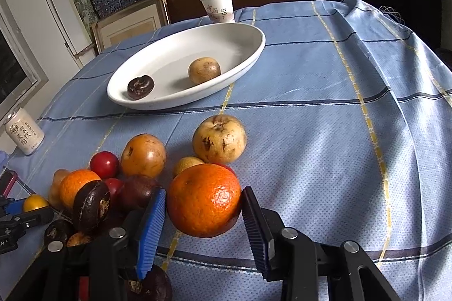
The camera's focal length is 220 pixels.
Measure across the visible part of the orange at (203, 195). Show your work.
Real size ~ 4.1 cm
Edge pixels: (203, 163), (203, 237)
Size in the image = 237 - 163 = 74 px
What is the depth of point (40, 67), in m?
1.083
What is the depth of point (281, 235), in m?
0.072
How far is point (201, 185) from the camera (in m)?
0.110
